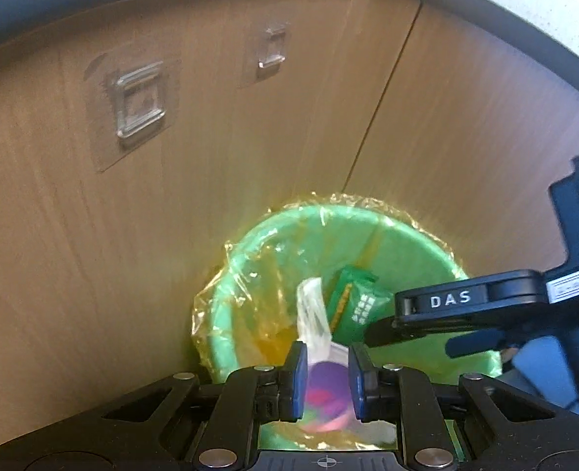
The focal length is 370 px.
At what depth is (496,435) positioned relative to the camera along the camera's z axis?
0.186ft

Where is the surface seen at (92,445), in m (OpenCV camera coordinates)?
(-0.041, 0.041, 0.057)

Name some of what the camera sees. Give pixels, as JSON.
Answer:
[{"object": "green packet", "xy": [356, 304]}, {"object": "green trash bin", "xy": [275, 253]}, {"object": "clear wrapper", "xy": [312, 312]}]

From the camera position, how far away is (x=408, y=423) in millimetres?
69

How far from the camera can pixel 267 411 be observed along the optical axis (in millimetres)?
96

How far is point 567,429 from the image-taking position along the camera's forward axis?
0.05 meters

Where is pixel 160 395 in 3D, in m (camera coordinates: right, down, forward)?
(-0.035, 0.041, 0.085)

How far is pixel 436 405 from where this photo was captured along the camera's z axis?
0.07 metres

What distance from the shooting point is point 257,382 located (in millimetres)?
96

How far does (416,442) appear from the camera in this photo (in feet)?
0.20

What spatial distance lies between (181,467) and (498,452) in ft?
0.20

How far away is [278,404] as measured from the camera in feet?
0.32
